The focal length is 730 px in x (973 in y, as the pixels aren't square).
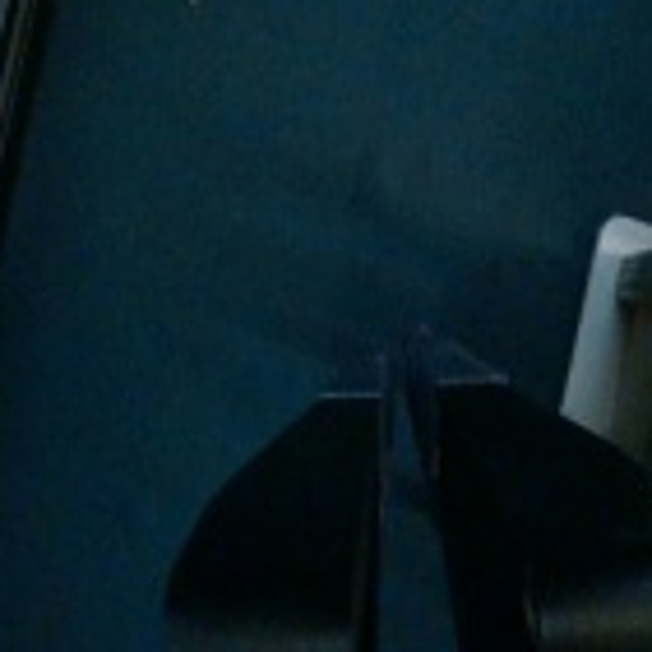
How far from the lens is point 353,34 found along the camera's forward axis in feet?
0.766

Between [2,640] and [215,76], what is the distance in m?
0.166

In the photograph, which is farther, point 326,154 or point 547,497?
point 326,154

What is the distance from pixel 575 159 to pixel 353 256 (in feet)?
0.248

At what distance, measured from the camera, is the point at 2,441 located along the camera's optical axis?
0.263 metres

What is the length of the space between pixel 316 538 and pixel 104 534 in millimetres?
197

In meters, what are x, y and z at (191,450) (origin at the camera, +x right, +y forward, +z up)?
(-0.045, 0.252, -0.031)

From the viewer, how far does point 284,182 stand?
0.240 metres

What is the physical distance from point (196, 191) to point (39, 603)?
0.122 metres

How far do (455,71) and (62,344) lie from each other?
0.495ft

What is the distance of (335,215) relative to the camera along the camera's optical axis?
239 millimetres

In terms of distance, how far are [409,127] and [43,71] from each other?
0.416ft

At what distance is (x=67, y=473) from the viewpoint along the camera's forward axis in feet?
0.851

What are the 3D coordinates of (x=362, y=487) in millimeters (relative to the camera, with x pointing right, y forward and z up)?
(5, 90, -15)

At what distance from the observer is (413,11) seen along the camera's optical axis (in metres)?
0.230

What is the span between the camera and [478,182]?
23.0cm

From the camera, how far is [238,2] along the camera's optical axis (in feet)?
0.781

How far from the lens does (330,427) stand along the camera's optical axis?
0.345 feet

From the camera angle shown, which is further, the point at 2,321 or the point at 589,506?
the point at 2,321

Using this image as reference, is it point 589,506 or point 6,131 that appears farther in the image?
point 6,131

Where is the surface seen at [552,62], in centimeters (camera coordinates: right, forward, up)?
(7.3, 22.4, 6.4)
